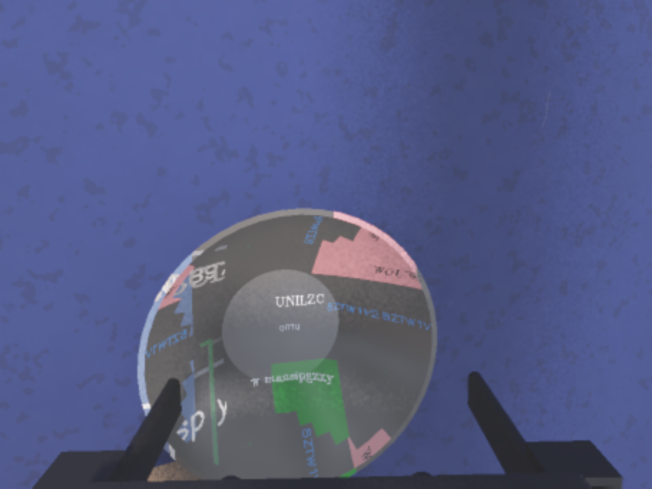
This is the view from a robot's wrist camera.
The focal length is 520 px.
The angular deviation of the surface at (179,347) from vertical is 43°.
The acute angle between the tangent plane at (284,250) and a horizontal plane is 45°.
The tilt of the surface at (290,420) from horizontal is 45°.
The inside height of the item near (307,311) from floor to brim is 0.028 meters.
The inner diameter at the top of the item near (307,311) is 0.098 meters.
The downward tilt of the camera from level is 69°.
